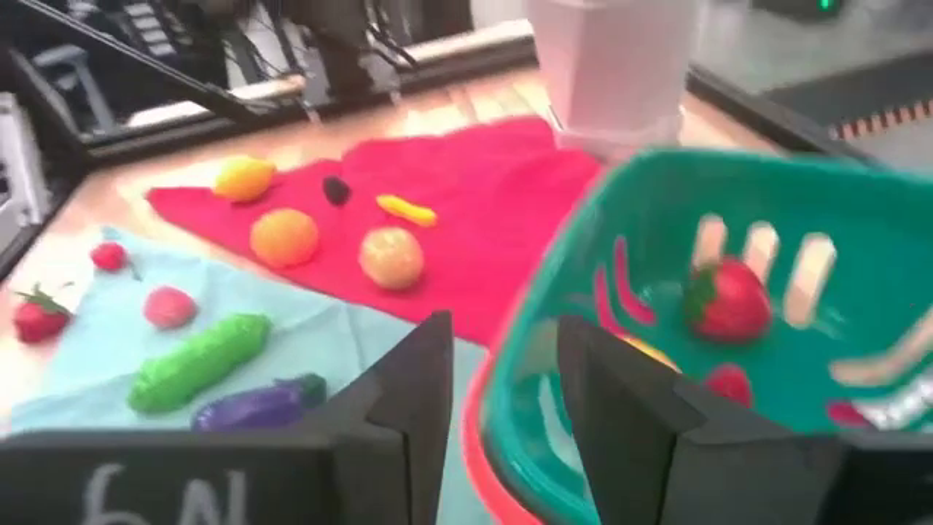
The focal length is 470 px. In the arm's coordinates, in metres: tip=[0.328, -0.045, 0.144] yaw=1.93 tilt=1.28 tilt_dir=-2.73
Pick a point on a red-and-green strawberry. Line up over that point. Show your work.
Red-and-green strawberry: pixel (726, 305)
Where the gripper would land: (529, 473)
Error right in the picture ≈ 0.117 m
Error up in the picture ≈ 0.114 m
Picture right, in the arm's axes = (cos(yaw), sin(yaw)) = (cos(1.93), sin(1.93)) = (-0.352, 0.936)
Picture up, in the arm's axes = (-sin(yaw), cos(yaw)) = (-0.936, -0.352)
Move = error right × picture right + error up × picture up = 0.117 × (-0.352, 0.936) + 0.114 × (-0.936, -0.352) = (-0.148, 0.069) m
New position = tip + move = (0.328, -0.045) + (-0.148, 0.069) = (0.180, 0.024) m
Length of the move = √((-0.148)² + 0.069²) = 0.163 m
Already lined up (within 0.02 m)? 0.163 ≥ 0.02, so no
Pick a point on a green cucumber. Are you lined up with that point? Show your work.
Green cucumber: pixel (182, 372)
Where the gripper would land: (529, 473)
Error right in the picture ≈ -0.209 m
Error up in the picture ≈ 0.115 m
Picture right, in the arm's axes = (cos(yaw), sin(yaw)) = (cos(1.93), sin(1.93)) = (-0.352, 0.936)
Picture up, in the arm's axes = (-sin(yaw), cos(yaw)) = (-0.936, -0.352)
Move = error right × picture right + error up × picture up = -0.209 × (-0.352, 0.936) + 0.115 × (-0.936, -0.352) = (-0.034, -0.236) m
New position = tip + move = (0.328, -0.045) + (-0.034, -0.236) = (0.294, -0.281) m
Length of the move = √((-0.034)² + (-0.236)²) = 0.238 m
Lined up (within 0.02 m)? 0.238 ≥ 0.02, so no
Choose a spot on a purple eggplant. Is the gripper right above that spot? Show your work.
Purple eggplant: pixel (270, 407)
Where the gripper would land: (529, 473)
Error right in the picture ≈ -0.139 m
Error up in the picture ≈ 0.082 m
Picture right, in the arm's axes = (cos(yaw), sin(yaw)) = (cos(1.93), sin(1.93)) = (-0.352, 0.936)
Picture up, in the arm's axes = (-sin(yaw), cos(yaw)) = (-0.936, -0.352)
Move = error right × picture right + error up × picture up = -0.139 × (-0.352, 0.936) + 0.082 × (-0.936, -0.352) = (-0.028, -0.159) m
New position = tip + move = (0.328, -0.045) + (-0.028, -0.159) = (0.300, -0.204) m
Length of the move = √((-0.028)² + (-0.159)²) = 0.161 m
Lined up (within 0.02 m)? 0.161 ≥ 0.02, so no
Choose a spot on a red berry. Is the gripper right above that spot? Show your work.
Red berry: pixel (108, 255)
Where the gripper would land: (529, 473)
Error right in the picture ≈ -0.348 m
Error up in the picture ≈ 0.254 m
Picture right, in the arm's axes = (cos(yaw), sin(yaw)) = (cos(1.93), sin(1.93)) = (-0.352, 0.936)
Picture up, in the arm's axes = (-sin(yaw), cos(yaw)) = (-0.936, -0.352)
Move = error right × picture right + error up × picture up = -0.348 × (-0.352, 0.936) + 0.254 × (-0.936, -0.352) = (-0.115, -0.415) m
New position = tip + move = (0.328, -0.045) + (-0.115, -0.415) = (0.213, -0.460) m
Length of the move = √((-0.115)² + (-0.415)²) = 0.431 m
Lined up (within 0.02 m)? 0.431 ≥ 0.02, so no
